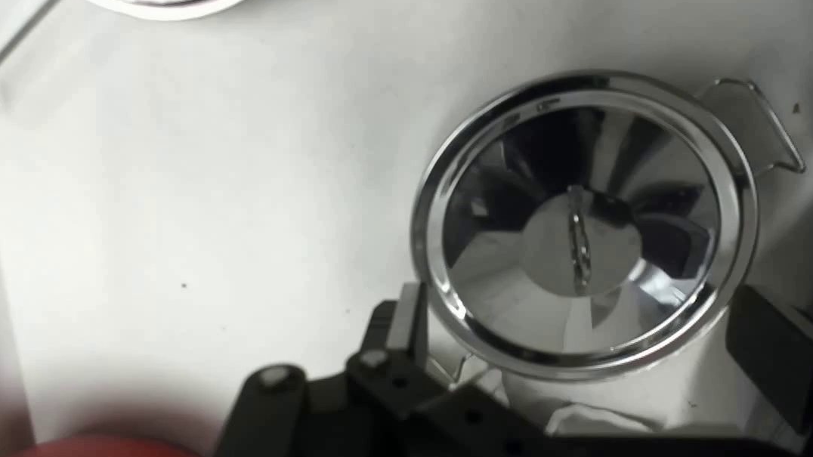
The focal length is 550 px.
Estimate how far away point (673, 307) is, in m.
0.172
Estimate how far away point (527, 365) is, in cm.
18.2
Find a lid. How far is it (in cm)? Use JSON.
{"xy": [582, 230], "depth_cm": 16.8}
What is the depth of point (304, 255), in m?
0.216
